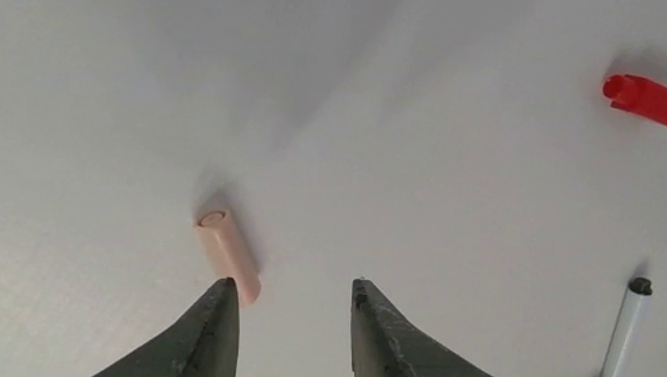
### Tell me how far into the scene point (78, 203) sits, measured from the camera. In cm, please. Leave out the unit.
15.9

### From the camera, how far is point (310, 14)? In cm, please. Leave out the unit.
16.9

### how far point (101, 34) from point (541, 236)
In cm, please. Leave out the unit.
18.0

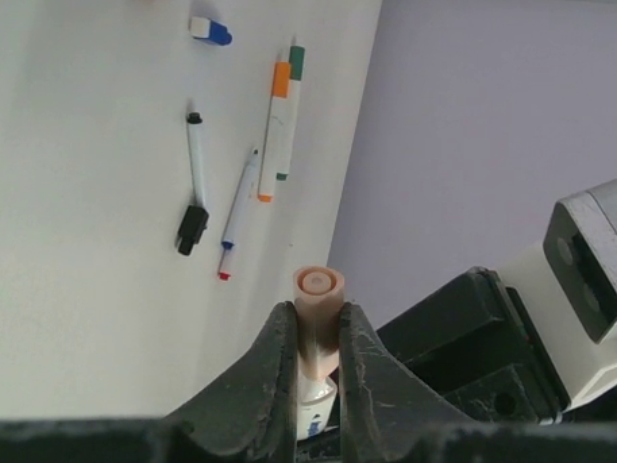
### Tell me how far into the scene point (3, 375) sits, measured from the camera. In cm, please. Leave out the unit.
26.5

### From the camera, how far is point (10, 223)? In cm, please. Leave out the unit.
25.5

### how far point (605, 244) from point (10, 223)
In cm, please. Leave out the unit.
23.4

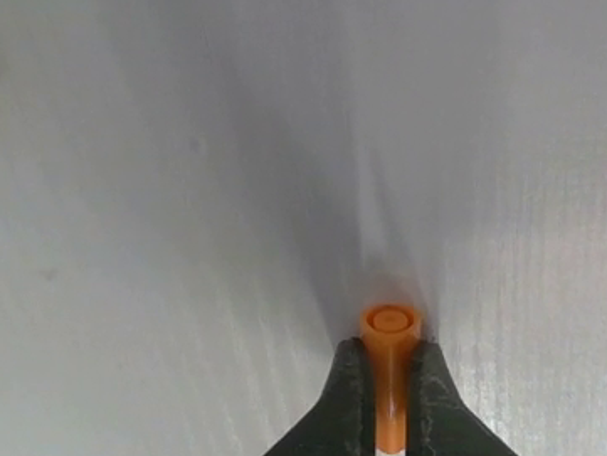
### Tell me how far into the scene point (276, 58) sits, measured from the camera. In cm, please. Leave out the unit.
12.0

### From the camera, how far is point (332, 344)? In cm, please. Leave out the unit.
14.9

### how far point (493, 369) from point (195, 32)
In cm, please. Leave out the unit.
8.7

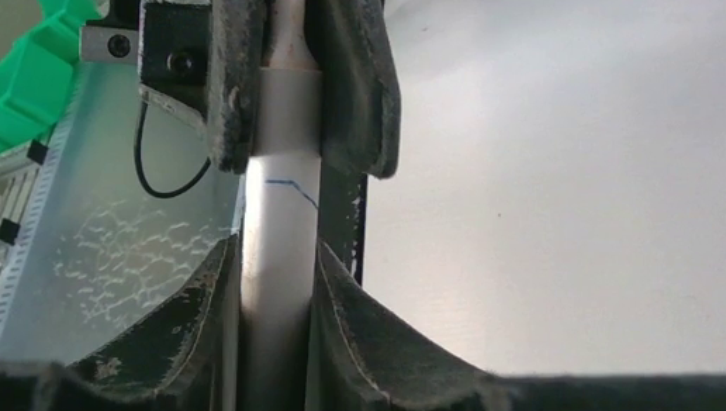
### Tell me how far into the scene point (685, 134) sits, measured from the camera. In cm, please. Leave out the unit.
38.6

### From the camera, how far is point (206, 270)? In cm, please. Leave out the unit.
11.9

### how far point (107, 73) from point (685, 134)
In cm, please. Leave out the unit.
70.0

